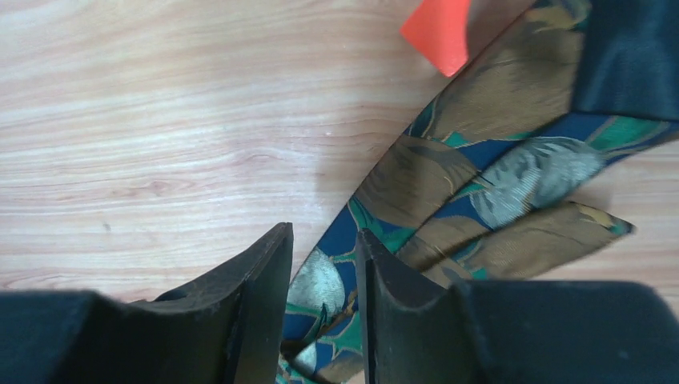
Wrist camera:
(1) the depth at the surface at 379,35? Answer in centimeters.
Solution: The depth is 13.9 centimeters.
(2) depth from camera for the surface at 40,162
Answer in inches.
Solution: It's about 7.7 inches away.
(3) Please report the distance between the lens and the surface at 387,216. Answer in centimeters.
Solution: The depth is 16.2 centimeters.
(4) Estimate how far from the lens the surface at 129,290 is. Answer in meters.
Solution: Close to 0.224 meters.
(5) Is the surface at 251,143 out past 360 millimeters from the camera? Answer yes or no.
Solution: No
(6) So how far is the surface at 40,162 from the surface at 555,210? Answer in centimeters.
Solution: Best guess: 26.9 centimeters.
